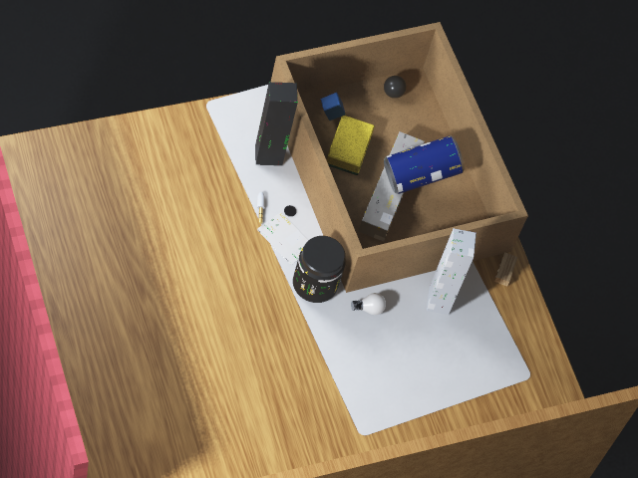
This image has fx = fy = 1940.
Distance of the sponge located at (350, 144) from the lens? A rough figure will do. 328 cm
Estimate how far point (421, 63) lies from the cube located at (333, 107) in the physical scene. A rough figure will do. 21 cm
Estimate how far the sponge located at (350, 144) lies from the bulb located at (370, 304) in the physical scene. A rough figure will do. 30 cm
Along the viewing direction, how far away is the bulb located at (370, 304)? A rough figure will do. 314 cm
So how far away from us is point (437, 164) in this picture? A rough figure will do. 319 cm
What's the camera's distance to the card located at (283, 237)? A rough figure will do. 321 cm
